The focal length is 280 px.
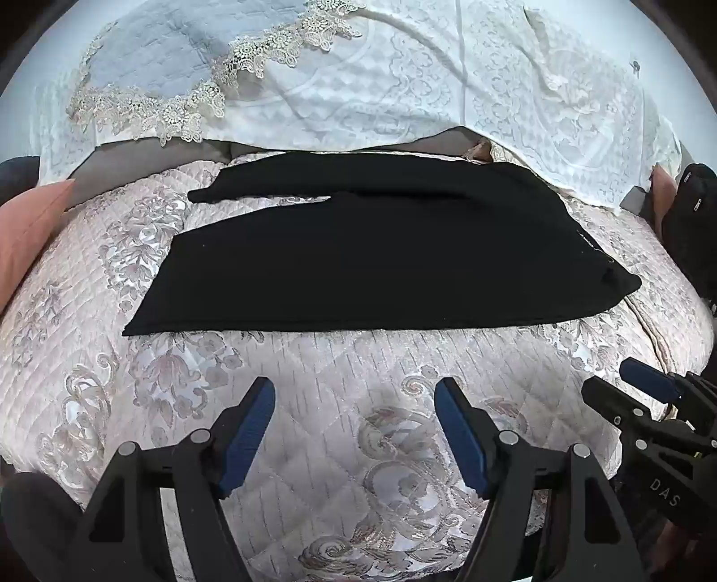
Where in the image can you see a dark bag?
[690,215]

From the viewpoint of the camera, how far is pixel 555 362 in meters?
0.18

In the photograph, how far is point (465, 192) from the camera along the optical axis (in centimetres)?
31.9

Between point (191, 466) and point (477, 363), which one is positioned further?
point (477, 363)

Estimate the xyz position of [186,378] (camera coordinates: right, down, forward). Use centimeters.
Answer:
(-11.7, 5.0, 16.1)

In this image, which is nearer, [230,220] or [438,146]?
[230,220]

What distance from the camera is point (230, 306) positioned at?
0.668 ft

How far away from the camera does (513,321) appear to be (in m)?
0.20

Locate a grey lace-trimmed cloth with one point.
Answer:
[157, 63]

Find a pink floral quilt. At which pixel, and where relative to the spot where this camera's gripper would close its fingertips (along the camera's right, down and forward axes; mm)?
[359, 448], offset (3, 47, 13)

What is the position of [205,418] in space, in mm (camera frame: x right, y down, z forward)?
(-93, 70, 145)

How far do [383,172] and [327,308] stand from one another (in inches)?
9.89

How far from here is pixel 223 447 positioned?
66 mm

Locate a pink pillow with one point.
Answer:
(27, 224)

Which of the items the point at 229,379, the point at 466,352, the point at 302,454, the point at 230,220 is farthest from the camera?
the point at 230,220

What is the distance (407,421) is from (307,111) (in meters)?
0.51

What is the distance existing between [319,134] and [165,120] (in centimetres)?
32.2

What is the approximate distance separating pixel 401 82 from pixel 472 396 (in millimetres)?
532

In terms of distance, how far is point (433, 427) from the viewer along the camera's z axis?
0.15 m

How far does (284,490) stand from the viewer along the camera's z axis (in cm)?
12.4

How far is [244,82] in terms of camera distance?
0.35 metres
